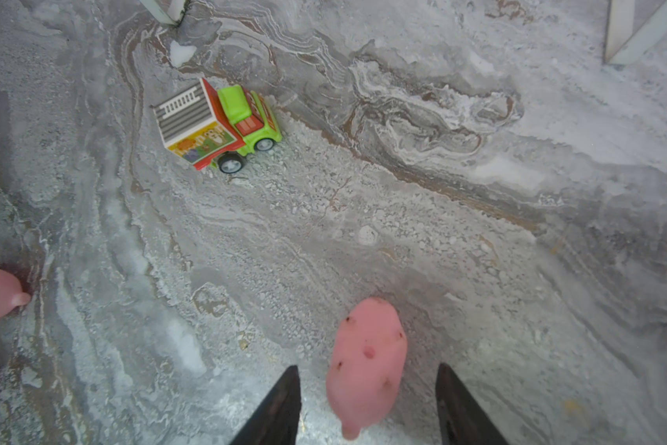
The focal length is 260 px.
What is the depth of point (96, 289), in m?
0.158
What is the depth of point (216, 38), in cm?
18.1
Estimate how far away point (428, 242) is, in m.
0.141
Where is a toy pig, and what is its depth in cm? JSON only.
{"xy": [365, 371], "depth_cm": 9.7}
